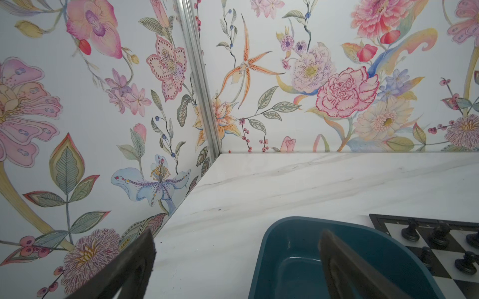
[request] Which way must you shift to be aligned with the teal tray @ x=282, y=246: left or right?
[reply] right
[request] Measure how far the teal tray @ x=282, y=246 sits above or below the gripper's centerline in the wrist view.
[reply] 14.7 centimetres down
